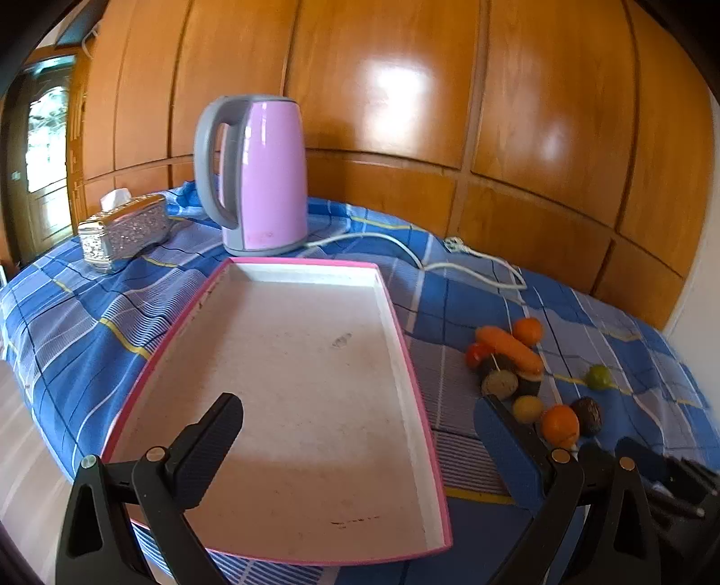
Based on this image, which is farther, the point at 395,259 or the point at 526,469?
the point at 395,259

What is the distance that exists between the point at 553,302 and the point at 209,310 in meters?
0.52

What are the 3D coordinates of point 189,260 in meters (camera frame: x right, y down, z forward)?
(-0.262, -0.082, 0.367)

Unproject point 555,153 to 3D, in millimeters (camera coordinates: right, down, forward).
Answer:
(384, -311, 367)

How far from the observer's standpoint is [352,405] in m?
0.19

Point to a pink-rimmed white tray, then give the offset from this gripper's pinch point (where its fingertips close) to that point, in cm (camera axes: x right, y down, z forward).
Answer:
[330,398], offset (-2.0, 2.7, 6.4)

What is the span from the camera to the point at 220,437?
3.20 inches

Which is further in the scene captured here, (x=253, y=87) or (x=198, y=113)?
(x=198, y=113)

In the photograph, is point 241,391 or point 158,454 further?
point 241,391

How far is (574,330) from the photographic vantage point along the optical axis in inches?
13.20

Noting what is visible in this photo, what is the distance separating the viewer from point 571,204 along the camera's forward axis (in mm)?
408

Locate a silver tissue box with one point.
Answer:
[122,230]

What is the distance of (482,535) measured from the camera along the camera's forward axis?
0.368 feet

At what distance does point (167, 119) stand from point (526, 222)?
95.1 centimetres

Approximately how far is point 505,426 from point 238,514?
0.14m

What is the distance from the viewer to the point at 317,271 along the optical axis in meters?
0.33

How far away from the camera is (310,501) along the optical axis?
0.13 meters

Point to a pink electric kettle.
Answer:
(259, 176)

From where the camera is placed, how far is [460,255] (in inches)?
18.84

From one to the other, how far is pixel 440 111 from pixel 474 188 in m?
0.17
